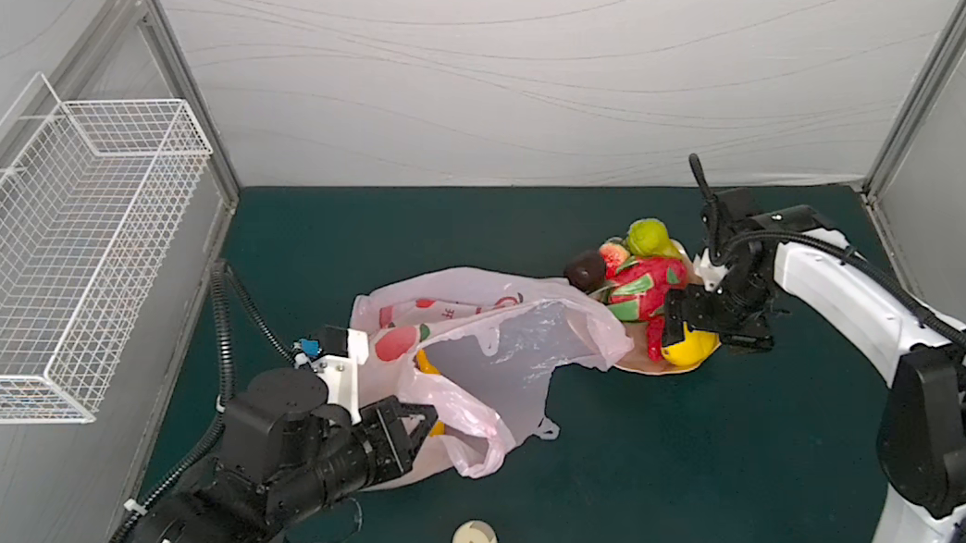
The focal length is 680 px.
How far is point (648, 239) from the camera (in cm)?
103.4
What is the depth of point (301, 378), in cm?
51.7
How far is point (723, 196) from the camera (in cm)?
78.2
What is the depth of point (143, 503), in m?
0.483
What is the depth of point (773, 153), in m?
1.223
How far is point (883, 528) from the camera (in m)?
0.613
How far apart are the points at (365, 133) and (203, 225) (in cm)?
34.8
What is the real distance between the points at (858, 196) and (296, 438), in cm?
112.7
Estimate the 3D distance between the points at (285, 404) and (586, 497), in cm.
51.8
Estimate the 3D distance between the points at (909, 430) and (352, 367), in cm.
46.3
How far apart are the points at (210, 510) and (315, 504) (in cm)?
8.5
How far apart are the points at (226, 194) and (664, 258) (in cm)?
80.5
